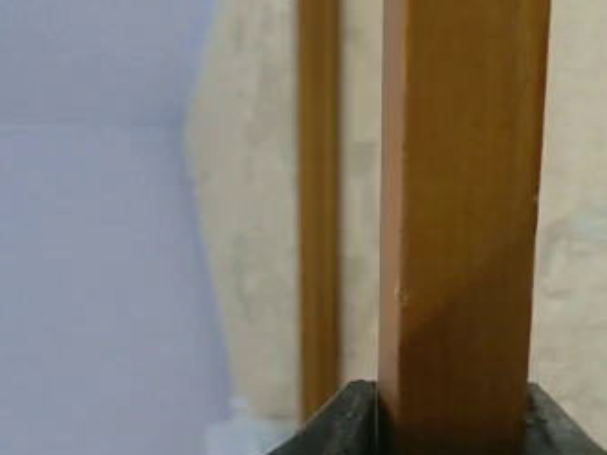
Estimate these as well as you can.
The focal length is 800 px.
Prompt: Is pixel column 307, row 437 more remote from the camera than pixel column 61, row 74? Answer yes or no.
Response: no

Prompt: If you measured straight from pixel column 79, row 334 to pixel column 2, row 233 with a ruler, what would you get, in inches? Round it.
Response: 4

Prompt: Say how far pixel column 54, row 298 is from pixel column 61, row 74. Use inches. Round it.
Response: 7

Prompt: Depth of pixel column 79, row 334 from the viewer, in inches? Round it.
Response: 28

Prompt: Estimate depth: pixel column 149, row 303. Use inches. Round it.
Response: 29

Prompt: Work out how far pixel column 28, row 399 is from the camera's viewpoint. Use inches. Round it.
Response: 27

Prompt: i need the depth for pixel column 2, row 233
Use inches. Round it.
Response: 29

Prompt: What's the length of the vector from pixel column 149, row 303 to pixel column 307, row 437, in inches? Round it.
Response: 25

